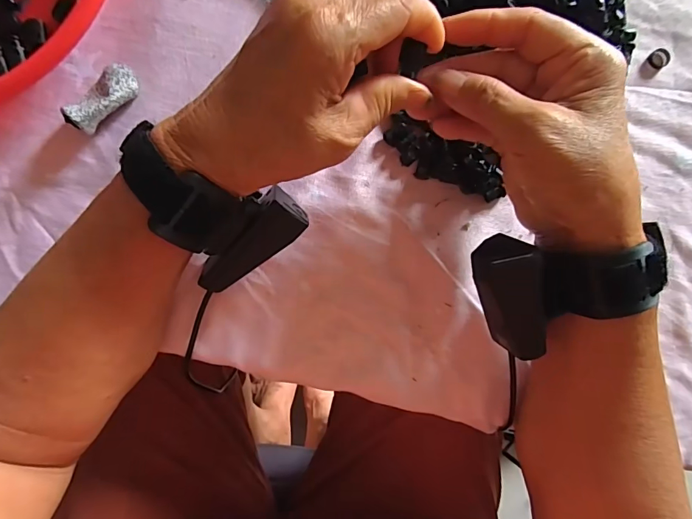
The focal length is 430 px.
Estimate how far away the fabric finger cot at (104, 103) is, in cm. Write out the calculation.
Endpoints: (72, 125), (132, 70)
Physical size ≈ 4.9 cm
Size in the image = sqrt((132 - 72)^2 + (125 - 70)^2) = 81 px
Distance = focal length * physical size / size in the image = 430 * 4.9 / 81 = 26.0 cm
